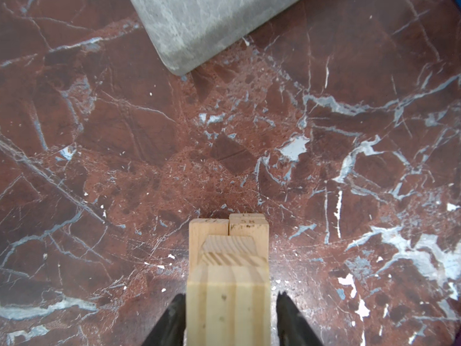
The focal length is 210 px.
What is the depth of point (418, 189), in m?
0.150
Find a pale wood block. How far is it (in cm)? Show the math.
Pixel: (227, 293)
Edge pixels: (186, 316), (270, 316)
Apparent size = 270 - 186 = 84 px
True size: about 2.9 cm
Depth = focal length * true size / apparent size = 210 * 2.9 / 84 = 7.2 cm
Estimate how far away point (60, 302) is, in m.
0.167
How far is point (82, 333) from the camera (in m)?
0.167
